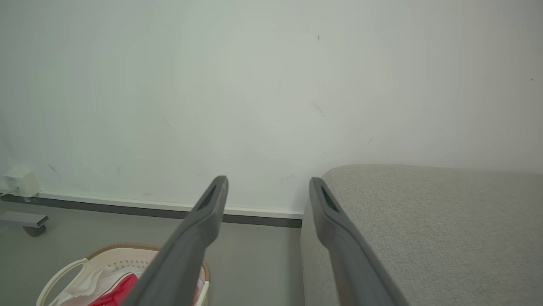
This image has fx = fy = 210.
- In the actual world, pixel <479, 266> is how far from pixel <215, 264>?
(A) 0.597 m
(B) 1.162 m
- (A)
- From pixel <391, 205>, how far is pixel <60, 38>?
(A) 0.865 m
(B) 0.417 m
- (A)
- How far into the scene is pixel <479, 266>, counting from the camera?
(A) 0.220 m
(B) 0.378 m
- (A)
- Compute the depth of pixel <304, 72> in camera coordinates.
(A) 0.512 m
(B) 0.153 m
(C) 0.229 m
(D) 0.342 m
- (A)
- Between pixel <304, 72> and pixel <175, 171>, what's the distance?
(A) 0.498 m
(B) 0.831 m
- (A)
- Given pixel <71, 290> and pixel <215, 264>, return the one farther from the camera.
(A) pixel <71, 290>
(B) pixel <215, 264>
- (B)
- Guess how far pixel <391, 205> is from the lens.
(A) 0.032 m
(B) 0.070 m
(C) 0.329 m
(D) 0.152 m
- (C)
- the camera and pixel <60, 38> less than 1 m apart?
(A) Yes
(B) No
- (A)
